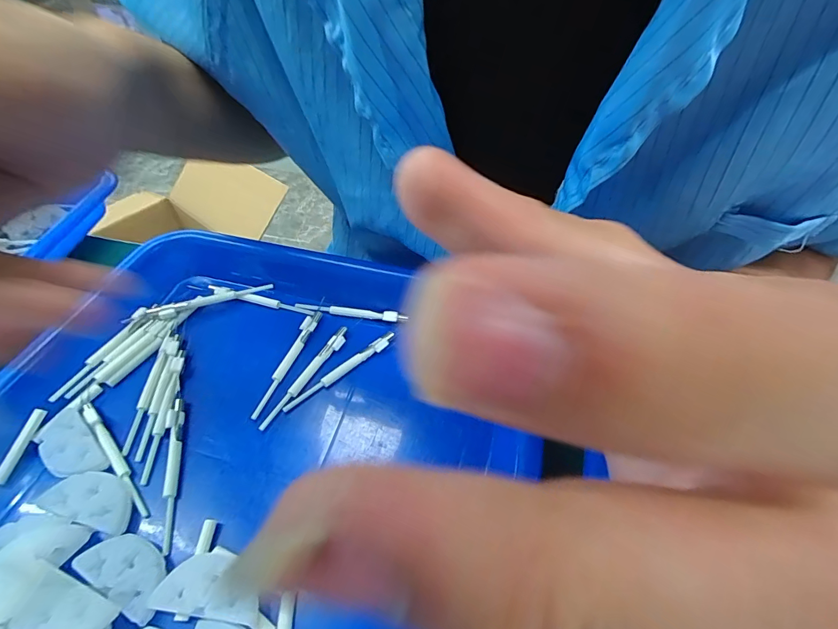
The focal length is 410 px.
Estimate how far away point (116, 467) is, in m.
0.184
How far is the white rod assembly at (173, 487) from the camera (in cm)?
18.4
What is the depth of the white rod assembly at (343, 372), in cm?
21.7
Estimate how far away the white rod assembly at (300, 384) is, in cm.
21.4
